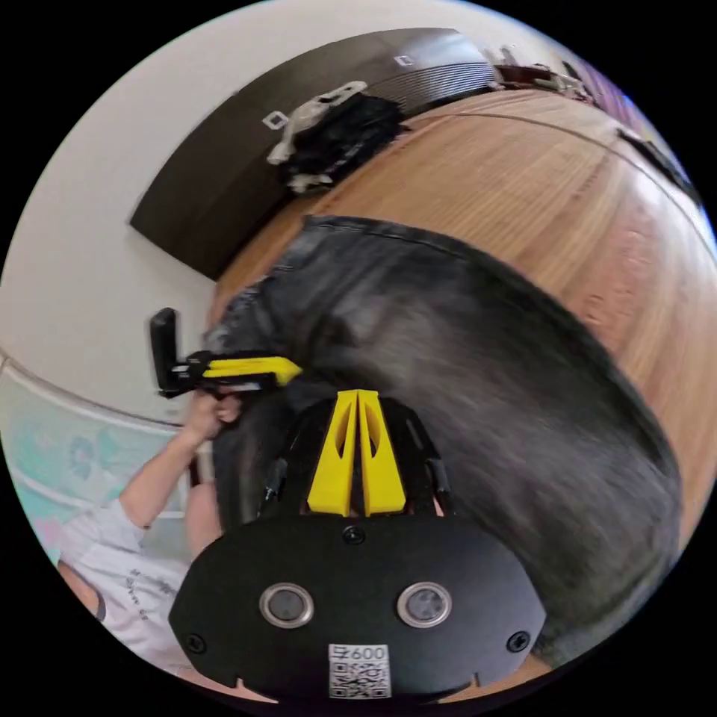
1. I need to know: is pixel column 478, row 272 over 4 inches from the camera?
yes
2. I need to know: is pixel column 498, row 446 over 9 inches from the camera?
no
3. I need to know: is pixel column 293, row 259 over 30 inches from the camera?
no
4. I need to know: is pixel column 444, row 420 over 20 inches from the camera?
no
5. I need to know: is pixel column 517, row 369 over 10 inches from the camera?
no
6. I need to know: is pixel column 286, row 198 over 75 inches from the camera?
no
